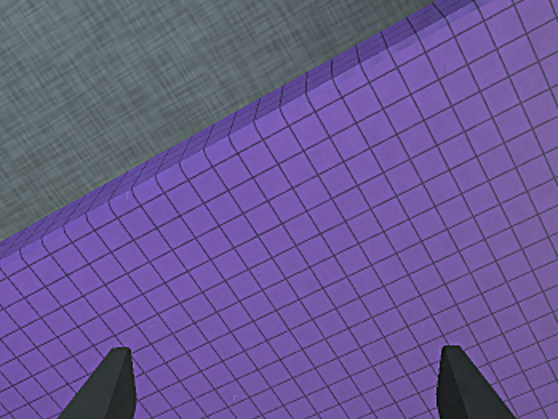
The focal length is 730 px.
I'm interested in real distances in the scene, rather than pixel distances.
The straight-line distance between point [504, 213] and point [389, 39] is 6.5 centimeters.
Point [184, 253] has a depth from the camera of 23.8 centimeters.
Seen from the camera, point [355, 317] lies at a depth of 24.5 centimeters.
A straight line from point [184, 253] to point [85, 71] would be 64.8 centimeters long.
